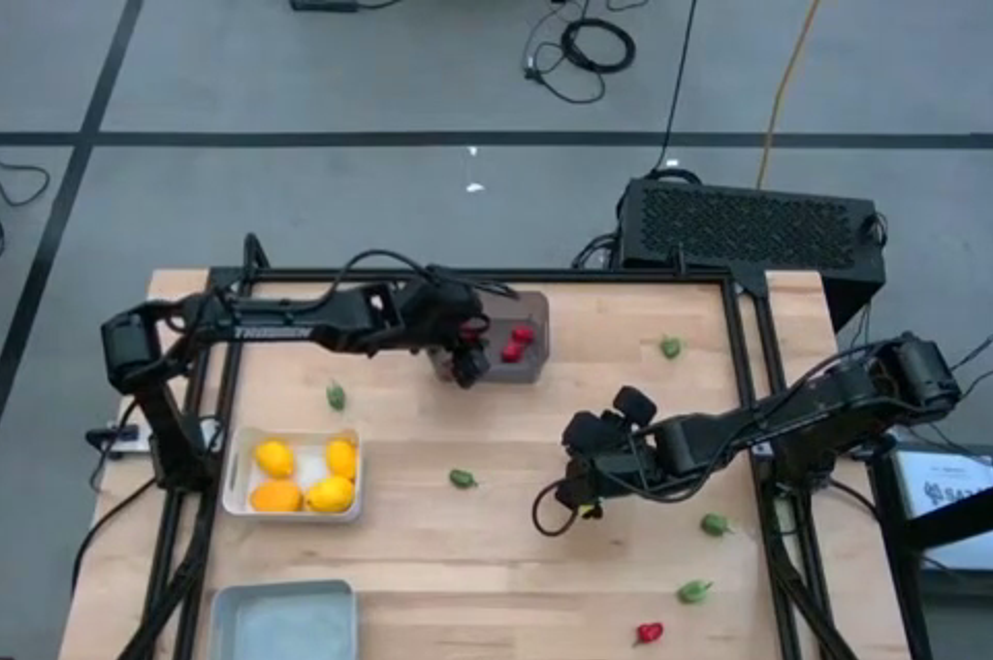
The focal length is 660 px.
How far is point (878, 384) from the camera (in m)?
0.717
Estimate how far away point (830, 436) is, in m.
0.821
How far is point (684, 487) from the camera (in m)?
0.743
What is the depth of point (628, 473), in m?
0.767
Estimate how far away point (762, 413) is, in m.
0.702
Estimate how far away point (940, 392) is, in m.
0.654
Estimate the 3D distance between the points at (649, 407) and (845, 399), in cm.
28.3
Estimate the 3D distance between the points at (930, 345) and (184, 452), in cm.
90.5
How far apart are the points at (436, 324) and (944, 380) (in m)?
0.578
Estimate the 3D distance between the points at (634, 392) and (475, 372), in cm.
21.9
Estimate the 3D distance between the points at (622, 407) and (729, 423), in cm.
19.3
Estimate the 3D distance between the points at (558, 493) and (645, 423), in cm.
15.5
